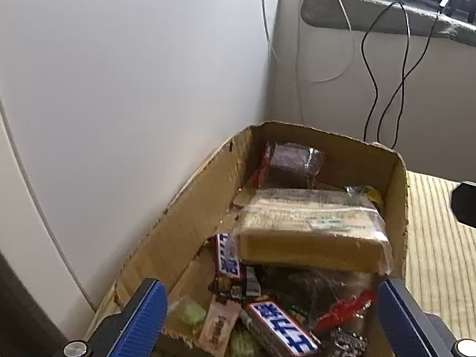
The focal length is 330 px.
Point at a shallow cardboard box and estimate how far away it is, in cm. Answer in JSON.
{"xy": [193, 208], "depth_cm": 27.1}
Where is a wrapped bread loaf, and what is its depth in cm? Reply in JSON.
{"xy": [313, 238], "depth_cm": 23.4}
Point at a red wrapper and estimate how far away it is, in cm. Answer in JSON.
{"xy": [292, 160], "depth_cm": 34.6}
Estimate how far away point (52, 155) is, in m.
0.173
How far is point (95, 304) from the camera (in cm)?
23.9
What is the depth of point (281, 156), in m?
0.351
